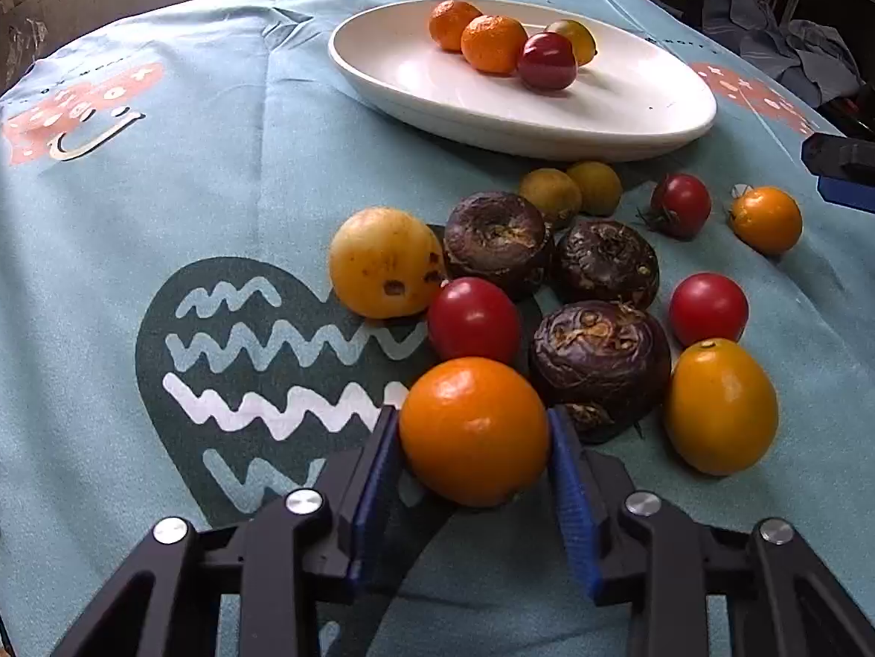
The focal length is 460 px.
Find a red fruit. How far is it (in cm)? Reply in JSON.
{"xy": [709, 306], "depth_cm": 14.5}
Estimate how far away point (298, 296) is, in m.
0.155
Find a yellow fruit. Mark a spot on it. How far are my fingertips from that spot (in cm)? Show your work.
Where the fingertips would meet: at (470, 419), depth ≈ 13.1 cm
Yellow fruit: at (382, 259), depth ≈ 13.7 cm
Forward = object depth − fingertip depth = 13.7 − 13.1 = 0.6 cm
Right of the fingertips ≈ -2.7 cm
Down from the fingertips ≈ -4.7 cm
Distance = √(forward² + right² + down²) = √(0.6² + (-2.7)² + (-4.7)²) = 5.5 cm
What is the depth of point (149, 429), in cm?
11.3
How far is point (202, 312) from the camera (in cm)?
14.4
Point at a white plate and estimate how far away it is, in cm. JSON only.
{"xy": [635, 104], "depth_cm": 28.2}
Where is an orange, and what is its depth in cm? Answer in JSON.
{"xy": [473, 420], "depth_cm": 10.2}
